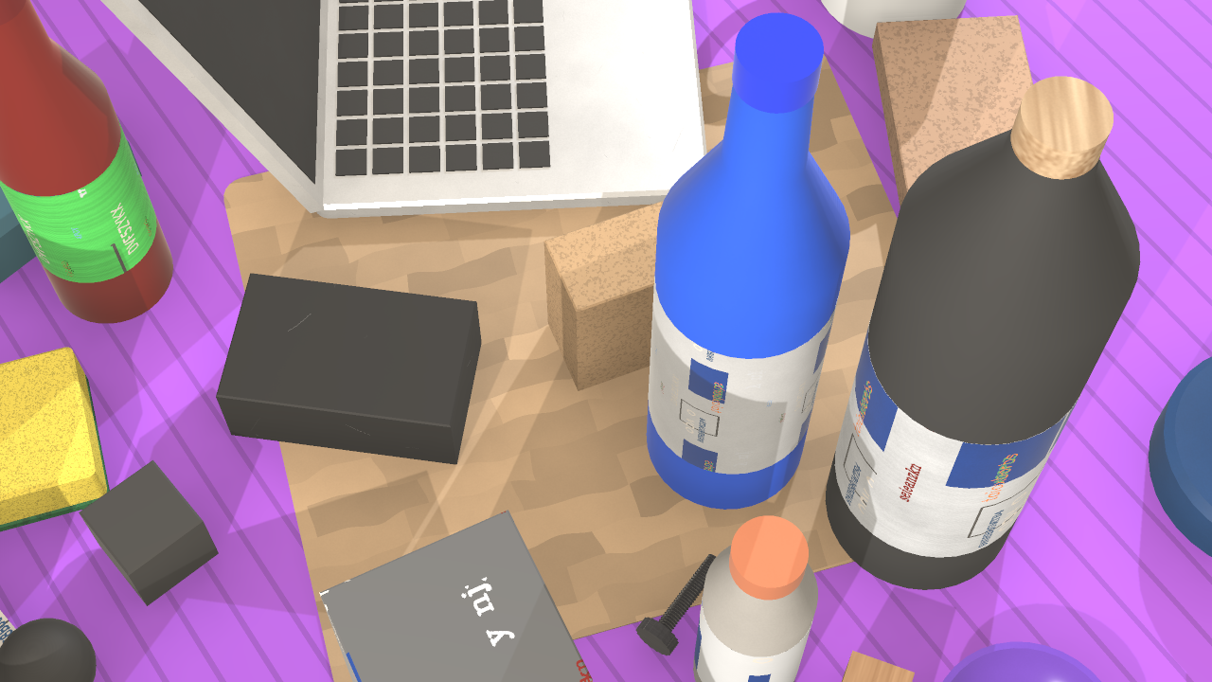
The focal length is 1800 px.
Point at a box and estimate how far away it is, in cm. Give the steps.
Pixel: (351, 368)
Edges: (228, 351), (472, 384)
Size in the image = sqrt((472 - 228)**2 + (384 - 351)**2) = 246 px
Actual size ~ 11.5 cm
Depth = focal length * actual size / size in the image = 1800 * 11.5 / 246 = 84.1 cm
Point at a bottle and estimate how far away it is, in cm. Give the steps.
Pixel: (757, 606)
Edges: (702, 594), (814, 610)
Size in the image = sqrt((814 - 702)**2 + (610 - 594)**2) = 113 px
Actual size ~ 4.5 cm
Depth = focal length * actual size / size in the image = 1800 * 4.5 / 113 = 71.7 cm
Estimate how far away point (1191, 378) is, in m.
0.851
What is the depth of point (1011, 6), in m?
1.002
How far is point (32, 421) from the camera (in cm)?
83.9
